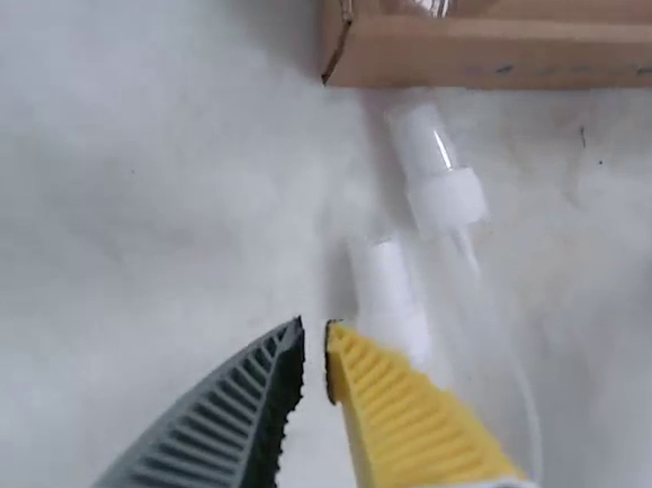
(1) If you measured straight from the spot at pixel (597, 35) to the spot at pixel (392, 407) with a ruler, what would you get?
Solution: Approx. 11.6 cm
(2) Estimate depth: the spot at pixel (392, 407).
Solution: Approx. 10.1 cm
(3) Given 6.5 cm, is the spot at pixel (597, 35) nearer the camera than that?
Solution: No
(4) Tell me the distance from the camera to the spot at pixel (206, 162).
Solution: Approx. 17.6 cm
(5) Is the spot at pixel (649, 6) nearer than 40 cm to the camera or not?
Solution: Yes
